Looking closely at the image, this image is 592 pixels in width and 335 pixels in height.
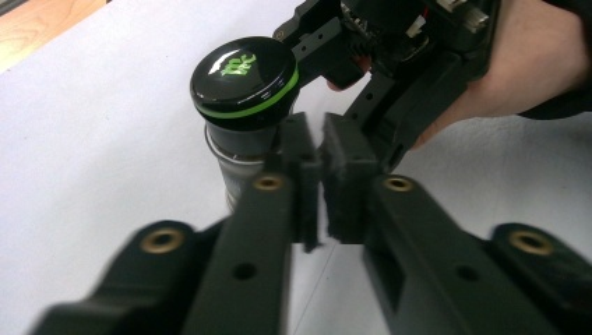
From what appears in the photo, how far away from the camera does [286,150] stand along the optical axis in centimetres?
9.4

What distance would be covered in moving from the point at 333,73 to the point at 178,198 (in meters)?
0.128

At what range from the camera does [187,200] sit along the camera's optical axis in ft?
0.662

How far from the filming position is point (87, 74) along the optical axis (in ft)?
0.834

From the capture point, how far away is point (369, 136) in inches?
5.13

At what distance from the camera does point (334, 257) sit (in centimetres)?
18.8

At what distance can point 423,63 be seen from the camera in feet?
0.386

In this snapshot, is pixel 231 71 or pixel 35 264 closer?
pixel 231 71

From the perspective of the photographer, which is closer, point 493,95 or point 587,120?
point 493,95

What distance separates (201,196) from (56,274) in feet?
0.302

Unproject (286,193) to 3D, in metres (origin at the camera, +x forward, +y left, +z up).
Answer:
(0.078, 0.002, -0.007)

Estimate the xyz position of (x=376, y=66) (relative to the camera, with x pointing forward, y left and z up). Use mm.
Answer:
(128, -35, 43)

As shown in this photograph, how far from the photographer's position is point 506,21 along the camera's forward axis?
14.0 centimetres

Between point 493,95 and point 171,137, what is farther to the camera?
point 171,137

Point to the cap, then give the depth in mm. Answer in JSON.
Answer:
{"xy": [245, 77], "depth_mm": 113}

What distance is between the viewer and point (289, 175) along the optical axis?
0.090 meters

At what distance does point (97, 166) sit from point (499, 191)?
0.289 meters

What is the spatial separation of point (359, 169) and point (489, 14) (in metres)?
0.081
